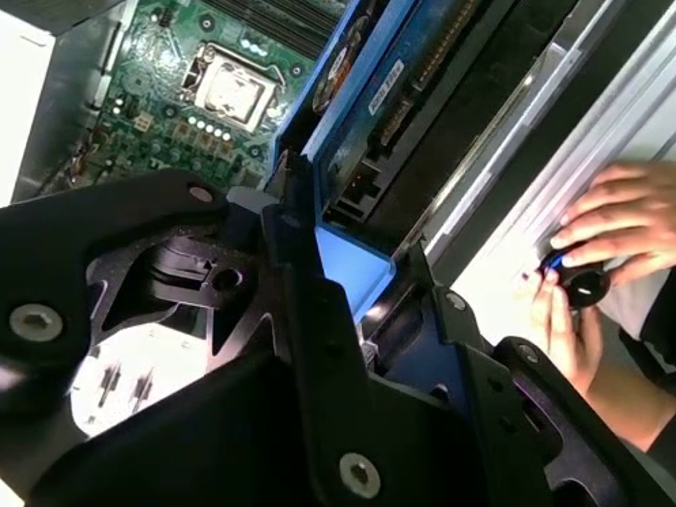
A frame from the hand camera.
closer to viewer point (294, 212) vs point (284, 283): Point (284, 283)
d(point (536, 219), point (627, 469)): 455 millimetres
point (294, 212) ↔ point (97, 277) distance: 47 millimetres
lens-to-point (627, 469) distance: 100 millimetres
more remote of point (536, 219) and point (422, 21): Point (536, 219)
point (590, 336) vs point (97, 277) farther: Point (590, 336)
